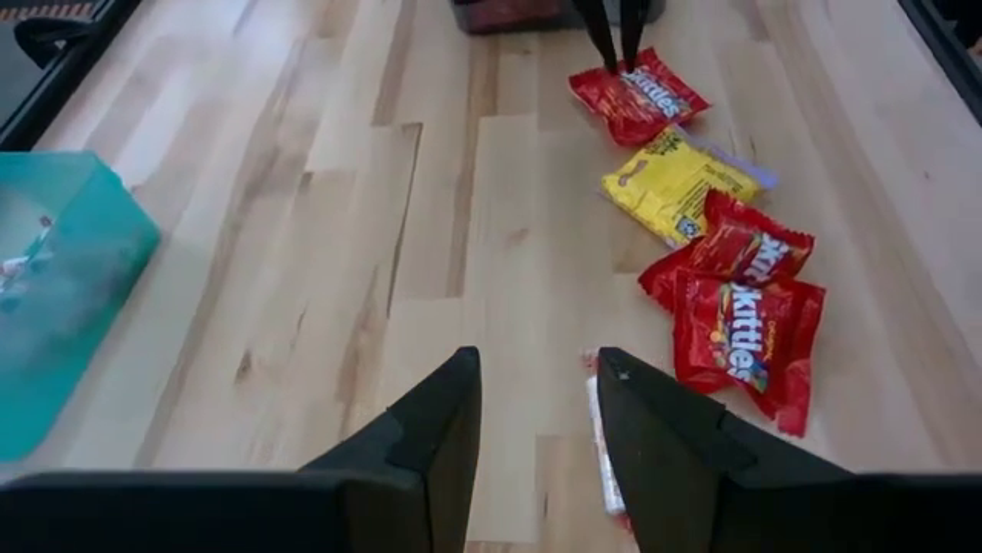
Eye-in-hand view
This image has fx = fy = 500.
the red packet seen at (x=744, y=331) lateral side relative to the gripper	right
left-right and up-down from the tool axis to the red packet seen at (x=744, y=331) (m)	right by 0.110; down by 0.049
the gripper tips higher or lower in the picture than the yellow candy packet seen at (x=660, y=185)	lower
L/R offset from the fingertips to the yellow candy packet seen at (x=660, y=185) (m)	right by 0.088
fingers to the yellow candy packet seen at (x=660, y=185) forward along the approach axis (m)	0.203
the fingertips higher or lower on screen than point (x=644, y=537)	higher
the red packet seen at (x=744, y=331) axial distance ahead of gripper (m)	0.120
